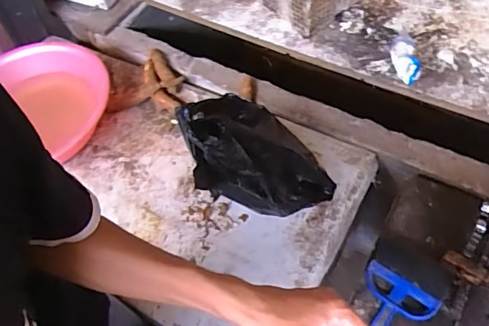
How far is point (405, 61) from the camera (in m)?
1.11
